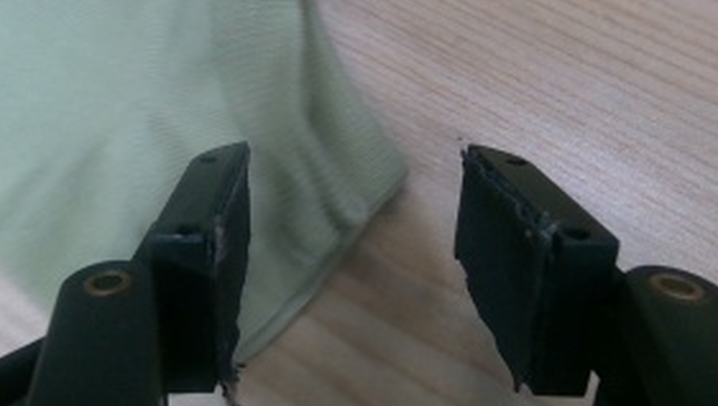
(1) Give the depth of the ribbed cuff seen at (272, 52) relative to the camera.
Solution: 4.8 in
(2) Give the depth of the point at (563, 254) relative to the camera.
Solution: 2.8 in
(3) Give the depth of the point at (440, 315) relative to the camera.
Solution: 4.7 in
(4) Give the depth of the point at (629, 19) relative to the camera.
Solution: 5.3 in
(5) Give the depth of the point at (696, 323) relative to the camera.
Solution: 2.6 in
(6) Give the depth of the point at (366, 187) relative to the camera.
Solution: 4.8 in
